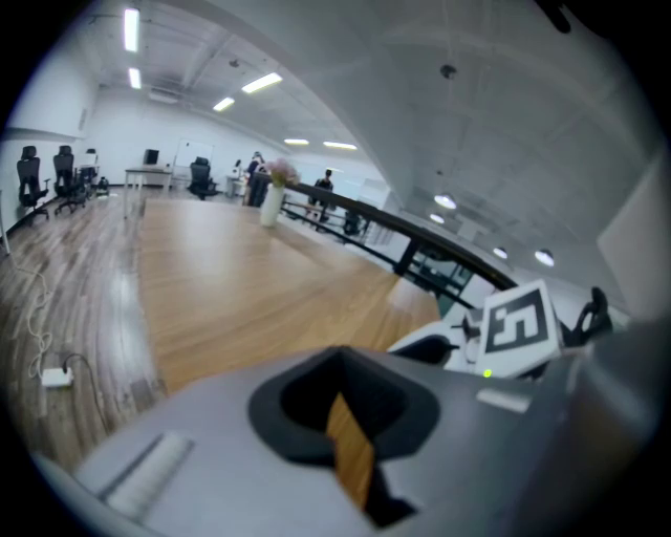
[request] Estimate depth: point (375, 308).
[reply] 36.8 centimetres.
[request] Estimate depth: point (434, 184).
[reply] 420.6 centimetres.
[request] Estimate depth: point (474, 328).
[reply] 11.1 centimetres.
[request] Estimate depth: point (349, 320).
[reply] 29.1 centimetres.
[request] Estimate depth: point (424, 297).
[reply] 58.3 centimetres.
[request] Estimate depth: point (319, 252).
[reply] 59.7 centimetres.
